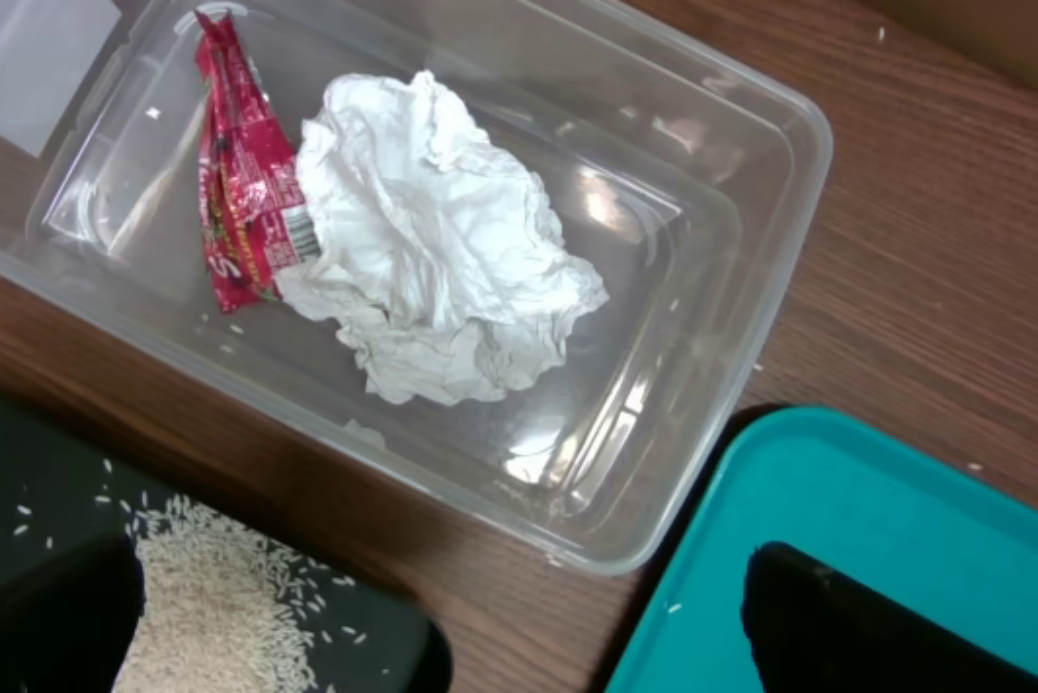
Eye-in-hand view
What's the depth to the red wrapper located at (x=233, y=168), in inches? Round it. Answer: Approx. 12 inches.
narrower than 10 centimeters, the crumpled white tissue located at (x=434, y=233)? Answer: No.
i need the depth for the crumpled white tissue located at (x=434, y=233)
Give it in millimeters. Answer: Approx. 292 millimeters.
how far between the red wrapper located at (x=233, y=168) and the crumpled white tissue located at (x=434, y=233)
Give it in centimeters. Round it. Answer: Approx. 10 centimeters.
